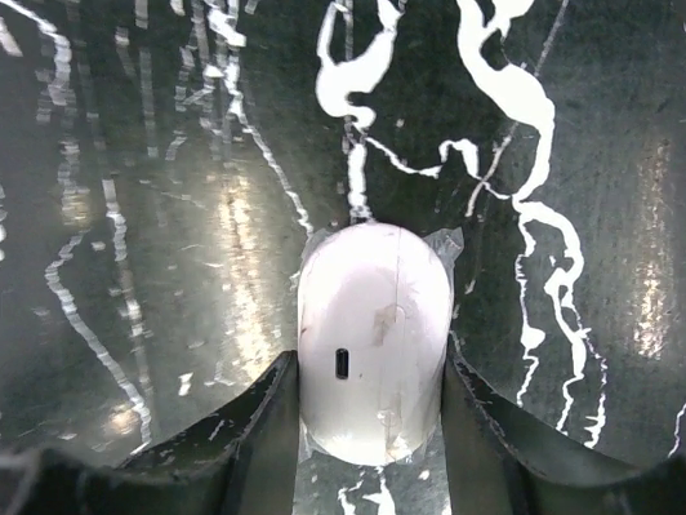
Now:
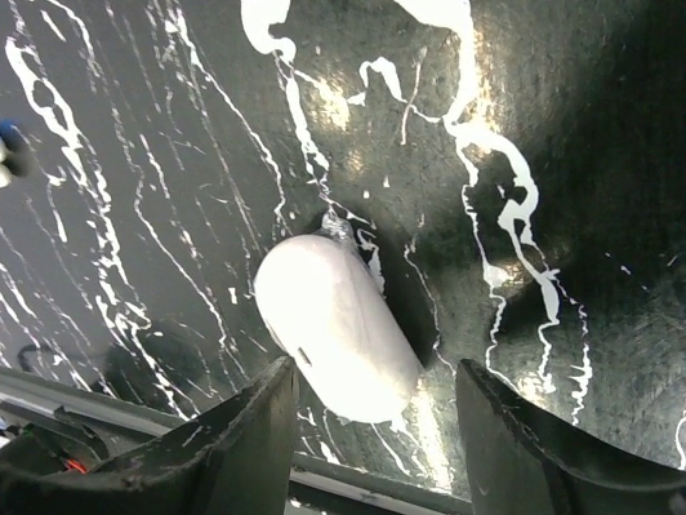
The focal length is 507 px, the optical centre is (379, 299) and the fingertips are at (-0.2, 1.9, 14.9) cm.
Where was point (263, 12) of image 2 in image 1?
[346, 80]
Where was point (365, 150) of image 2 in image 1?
[427, 218]
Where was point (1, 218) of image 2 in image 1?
out of view
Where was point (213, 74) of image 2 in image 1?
[257, 127]
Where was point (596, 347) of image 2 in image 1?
[611, 396]
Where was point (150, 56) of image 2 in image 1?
[166, 95]
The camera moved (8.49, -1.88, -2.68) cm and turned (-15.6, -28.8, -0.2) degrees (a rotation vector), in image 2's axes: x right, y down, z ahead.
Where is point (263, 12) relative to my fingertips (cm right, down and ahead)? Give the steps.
Match in image 1: (346, 80)
Lens distortion: small
With the camera's turn undone = (346, 80) rotated by (15.6, 28.8, 0.2) degrees = (640, -153)
Disparity in x = 640 - 263 = 377 px
Pixels from centre = 640 - 379 = 261 px
Depth = (focal length * move right - pixels from centre * move ahead) / disparity = (507 * 8.49 - 261 * (-2.68)) / 377 = (4304.43 - (-699.48)) / 377 = 5003.91 / 377 = 13.3 cm
Right of the camera = (x - centre x) * depth / focal length = (263 - 379) * 13.3 / 507 = -3.0 cm
Down from the camera = (y - centre y) * depth / focal length = (12 - 299) * 13.3 / 507 = -7.5 cm
From the fingertips = (right, down, depth) - fingertips = (-3.0, -7.5, 13.3) - (-0.2, 1.9, 14.9) = (-2.8, -9.4, -1.6) cm
Would the fingertips close on that exact spot? no
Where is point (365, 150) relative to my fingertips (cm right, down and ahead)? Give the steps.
Match in image 1: (427, 218)
Lens distortion: small
With the camera's turn undone = (427, 218) rotated by (15.6, 28.8, 0.2) degrees = (748, 27)
Disparity in x = 748 - 365 = 383 px
Pixels from centre = 748 - 379 = 369 px
Depth = (focal length * move right - pixels from centre * move ahead) / disparity = (507 * 8.49 - 369 * (-2.68)) / 383 = (4304.43 - (-988.92)) / 383 = 5293.35 / 383 = 13.8 cm
Right of the camera = (x - centre x) * depth / focal length = (365 - 379) * 13.8 / 507 = -0.4 cm
Down from the camera = (y - centre y) * depth / focal length = (150 - 299) * 13.8 / 507 = -4.1 cm
From the fingertips = (right, down, depth) - fingertips = (-0.4, -4.1, 13.8) - (-0.2, 1.9, 14.9) = (-0.2, -6.0, -1.1) cm
Would the fingertips close on that exact spot? no
